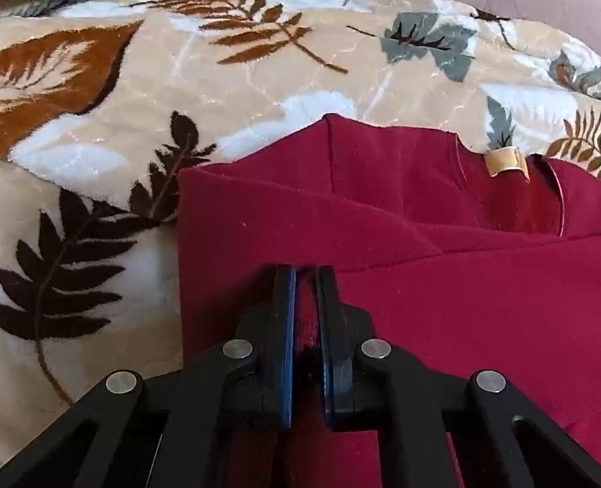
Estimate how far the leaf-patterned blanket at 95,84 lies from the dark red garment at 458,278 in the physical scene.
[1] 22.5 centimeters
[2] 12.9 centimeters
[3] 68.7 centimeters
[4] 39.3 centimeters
1

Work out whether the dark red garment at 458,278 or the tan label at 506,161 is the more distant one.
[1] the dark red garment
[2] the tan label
2

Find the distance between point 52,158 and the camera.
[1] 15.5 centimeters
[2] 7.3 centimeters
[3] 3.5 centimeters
1

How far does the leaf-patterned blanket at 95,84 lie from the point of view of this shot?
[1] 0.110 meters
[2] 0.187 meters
2

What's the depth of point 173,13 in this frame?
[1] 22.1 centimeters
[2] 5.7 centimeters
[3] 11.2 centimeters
1

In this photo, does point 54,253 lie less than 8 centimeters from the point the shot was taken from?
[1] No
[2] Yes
1

